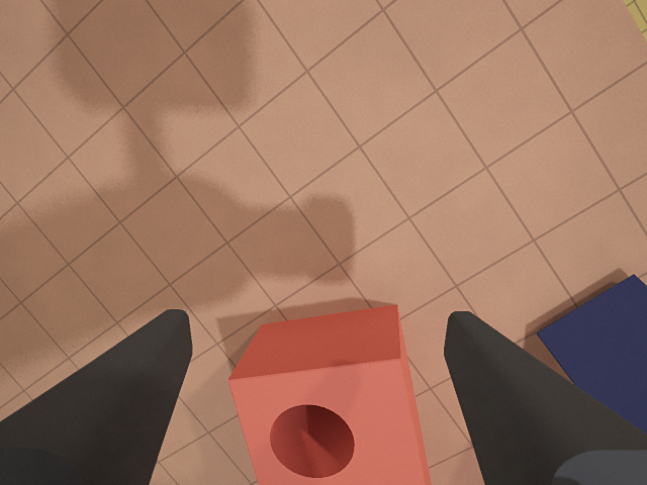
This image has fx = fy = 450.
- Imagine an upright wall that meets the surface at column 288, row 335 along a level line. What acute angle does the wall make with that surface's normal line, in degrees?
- 90°
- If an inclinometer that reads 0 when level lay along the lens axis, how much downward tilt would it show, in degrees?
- 73°
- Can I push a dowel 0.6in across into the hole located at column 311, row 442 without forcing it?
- Yep
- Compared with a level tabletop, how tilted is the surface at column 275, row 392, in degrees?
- 0°
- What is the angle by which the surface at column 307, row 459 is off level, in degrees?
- 90°
